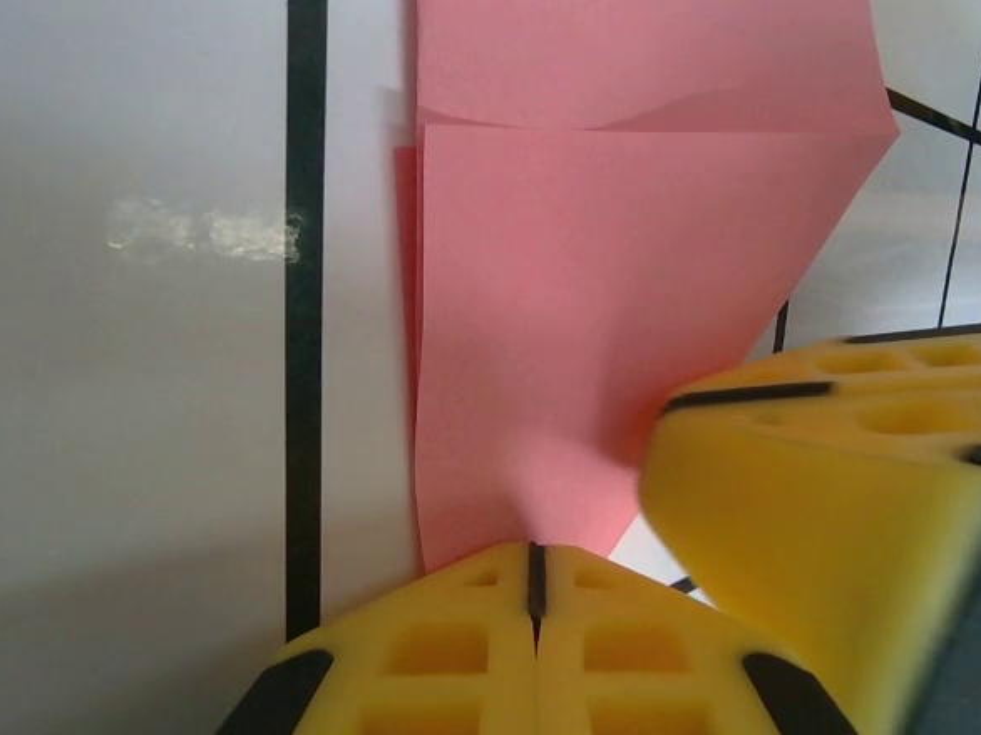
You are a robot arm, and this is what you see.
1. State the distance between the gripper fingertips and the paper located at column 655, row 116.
69mm
